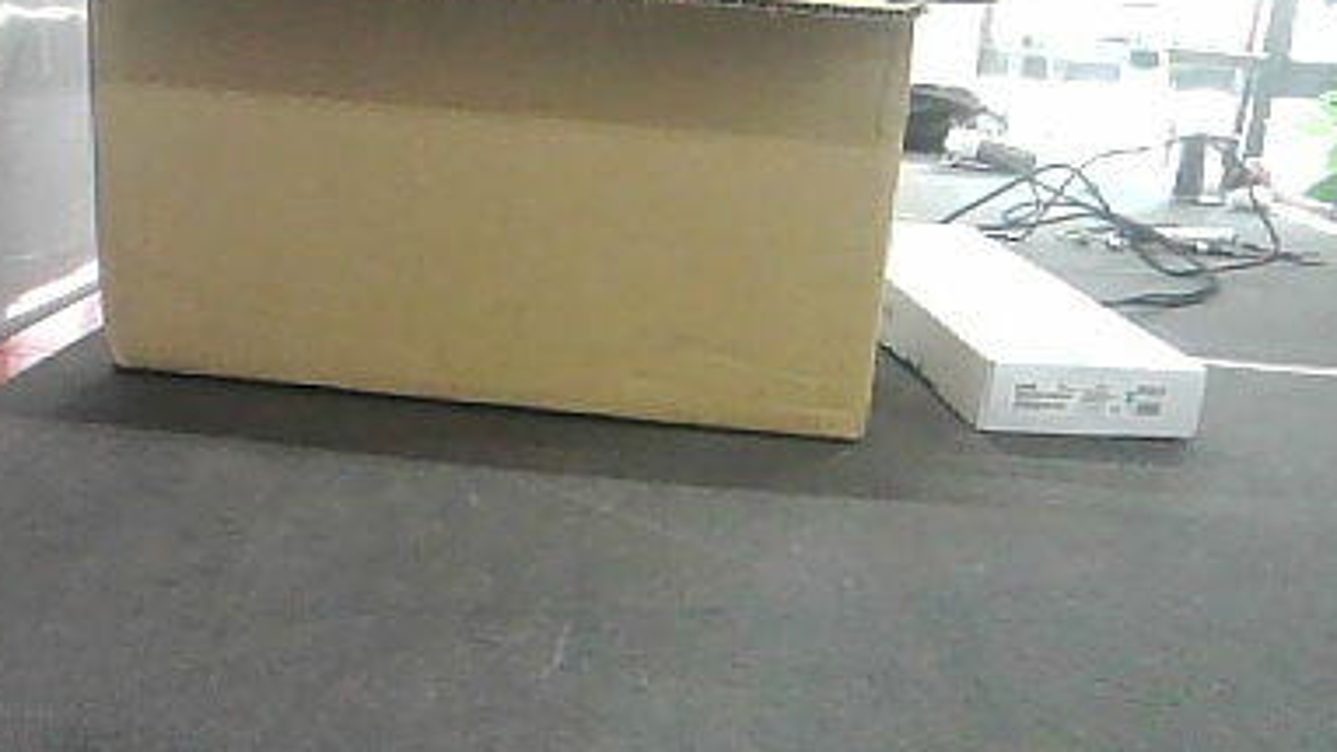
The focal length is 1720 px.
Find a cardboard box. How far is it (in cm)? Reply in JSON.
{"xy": [495, 187], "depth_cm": 97.5}
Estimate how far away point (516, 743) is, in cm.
59.1
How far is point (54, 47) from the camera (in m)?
1.24
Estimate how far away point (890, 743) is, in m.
0.61
